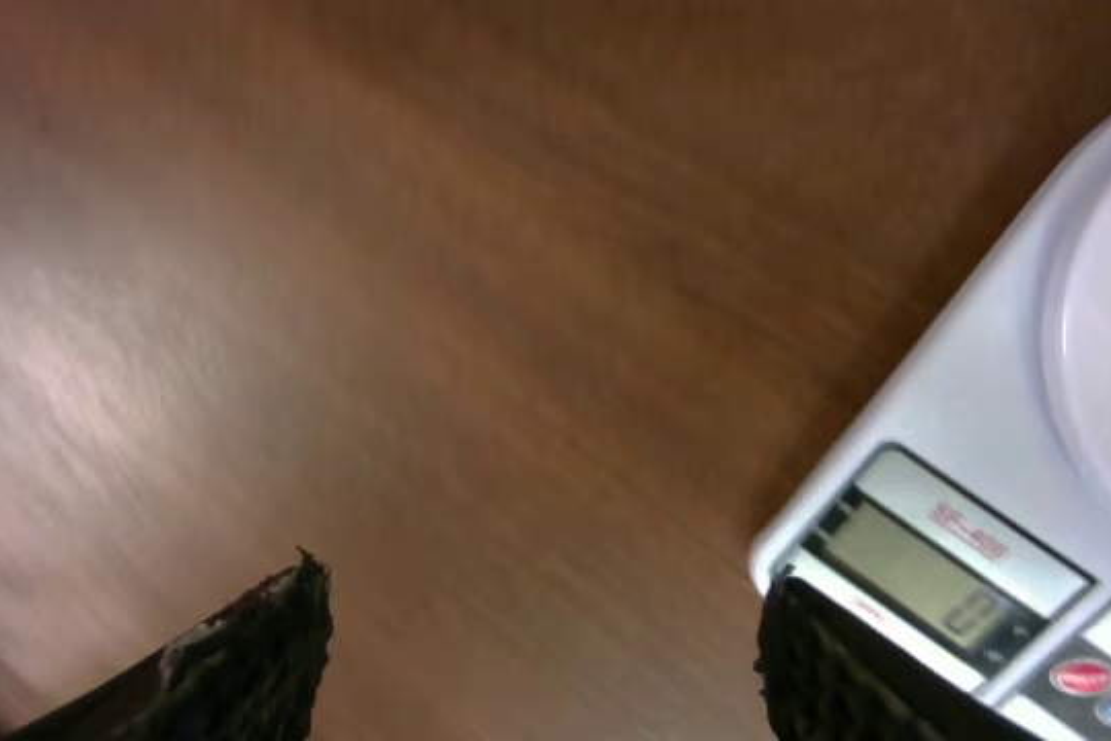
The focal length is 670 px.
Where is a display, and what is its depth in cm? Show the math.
Pixel: (951, 600)
Edges: (843, 526), (990, 627)
Span in the image = sqrt((990 - 843)**2 + (627 - 526)**2) = 178 px
True span ~ 5.0 cm
Distance = focal length * true span / span in the image = 670 * 5.0 / 178 = 18.8 cm
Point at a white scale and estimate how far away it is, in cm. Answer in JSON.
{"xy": [996, 521], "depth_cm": 18.6}
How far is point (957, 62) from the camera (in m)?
0.202
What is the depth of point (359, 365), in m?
0.238
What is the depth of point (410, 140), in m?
0.231
